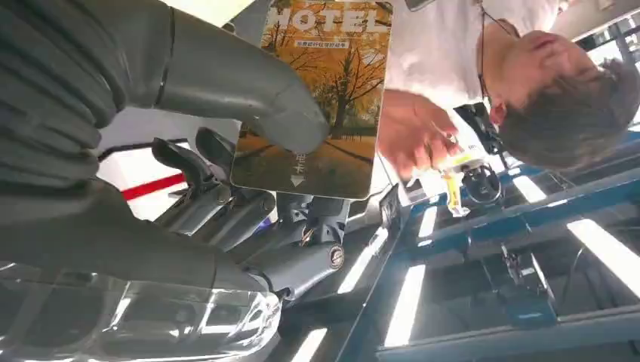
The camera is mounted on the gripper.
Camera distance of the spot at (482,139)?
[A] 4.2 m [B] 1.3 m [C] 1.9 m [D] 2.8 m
[C] 1.9 m
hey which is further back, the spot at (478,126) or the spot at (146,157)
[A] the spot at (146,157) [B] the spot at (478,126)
[A] the spot at (146,157)
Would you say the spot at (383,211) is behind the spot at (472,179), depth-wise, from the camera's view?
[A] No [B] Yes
[B] Yes
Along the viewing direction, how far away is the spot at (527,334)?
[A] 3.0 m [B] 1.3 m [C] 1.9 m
[C] 1.9 m
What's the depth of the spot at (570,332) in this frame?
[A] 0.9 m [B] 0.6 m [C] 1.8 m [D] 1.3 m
[C] 1.8 m
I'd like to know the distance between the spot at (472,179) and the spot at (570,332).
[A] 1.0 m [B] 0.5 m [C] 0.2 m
[A] 1.0 m
